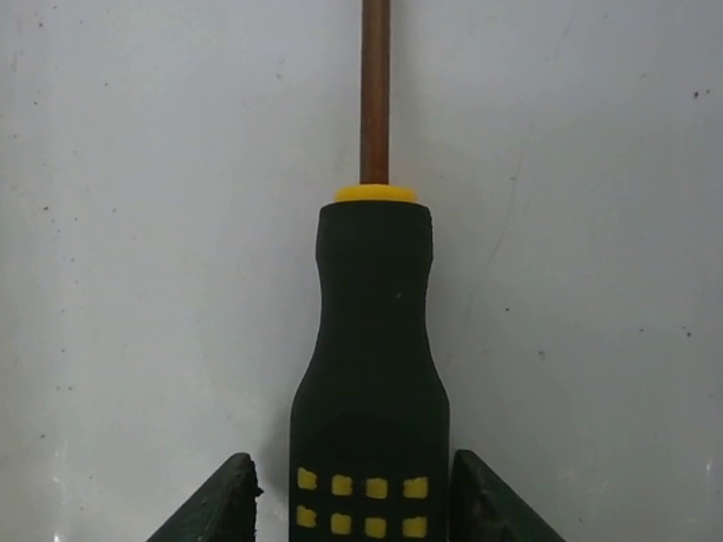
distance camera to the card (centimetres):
not in view
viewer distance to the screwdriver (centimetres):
7.7
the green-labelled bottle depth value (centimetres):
not in the image
